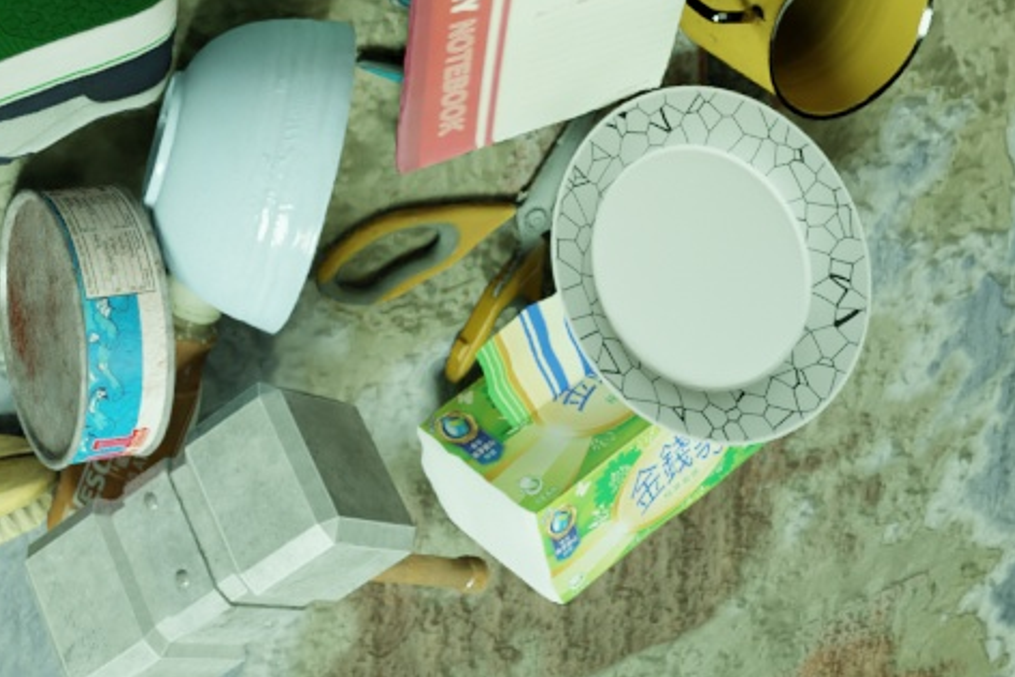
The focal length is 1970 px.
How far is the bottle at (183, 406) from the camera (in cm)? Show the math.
Edges: (187, 287), (51, 527)
Physical size ≈ 14.0 cm
Size in pixels = √((187 − 51)² + (527 − 287)²) = 276 px
Distance = focal length × physical size ÷ size in pixels = 1970 × 14.0 ÷ 276 = 99.9 cm
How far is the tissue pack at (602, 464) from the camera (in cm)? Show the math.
Edges: (480, 348), (688, 506)
Physical size ≈ 14.1 cm
Size in pixels = √((688 − 480)² + (506 − 348)²) = 261 px
Distance = focal length × physical size ÷ size in pixels = 1970 × 14.1 ÷ 261 = 106.4 cm
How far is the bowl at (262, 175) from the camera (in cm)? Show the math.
Edges: (294, 18), (221, 314)
Physical size ≈ 14.1 cm
Size in pixels = √((294 − 221)² + (314 − 18)²) = 305 px
Distance = focal length × physical size ÷ size in pixels = 1970 × 14.1 ÷ 305 = 91.1 cm
